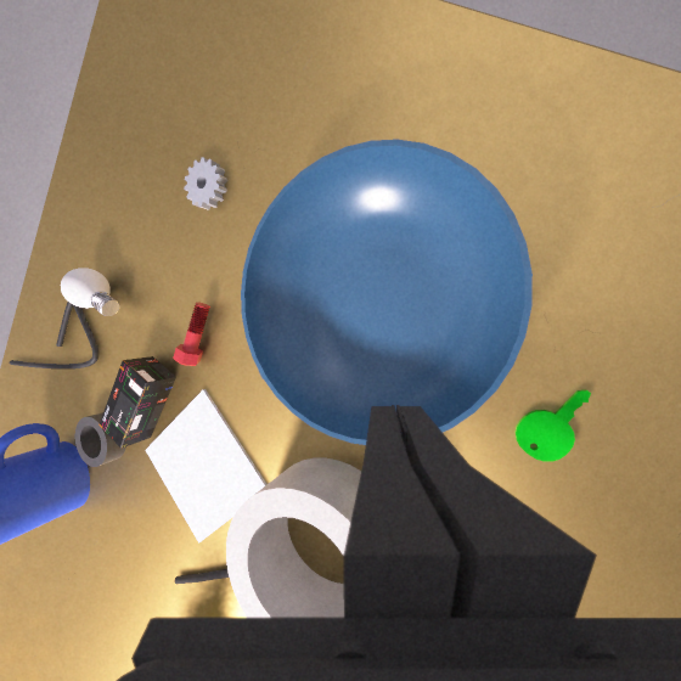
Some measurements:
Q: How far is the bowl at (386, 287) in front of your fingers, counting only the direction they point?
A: Measured along the approach axis, the fingertips are short of the bowl by 0.113 m.
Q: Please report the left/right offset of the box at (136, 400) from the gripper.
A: Centering the tool tip on the box at (136, 400) calls for a sideways translation of 0.188 m left.
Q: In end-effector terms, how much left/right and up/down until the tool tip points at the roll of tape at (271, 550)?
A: Before approaching the roll of tape at (271, 550), the arm must first move 0.069 m left and 0.158 m down.
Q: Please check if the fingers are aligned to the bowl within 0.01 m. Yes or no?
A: no
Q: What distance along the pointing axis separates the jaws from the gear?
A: The axial distance from the jaws to the gear is 0.185 m.
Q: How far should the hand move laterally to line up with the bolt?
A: To line the gripper up with the bolt, it needs to move 0.137 m left.
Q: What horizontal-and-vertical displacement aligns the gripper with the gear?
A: Aligning the claw with the gear in the gripper frame takes 0.124 m left and 0.091 m up.
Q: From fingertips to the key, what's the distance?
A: From the fingertips, the distance to the key comes to 0.119 m.
